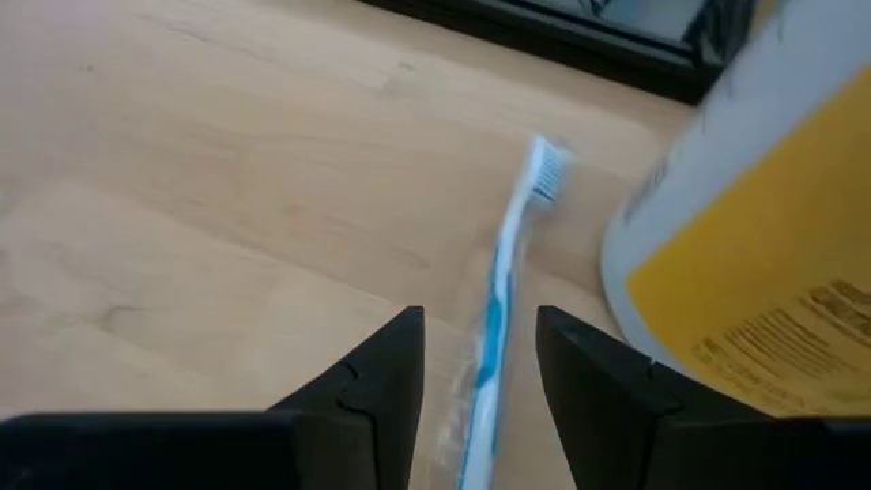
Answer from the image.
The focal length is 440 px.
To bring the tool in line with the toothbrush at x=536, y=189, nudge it right.
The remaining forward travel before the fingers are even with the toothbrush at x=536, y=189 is 9 centimeters.
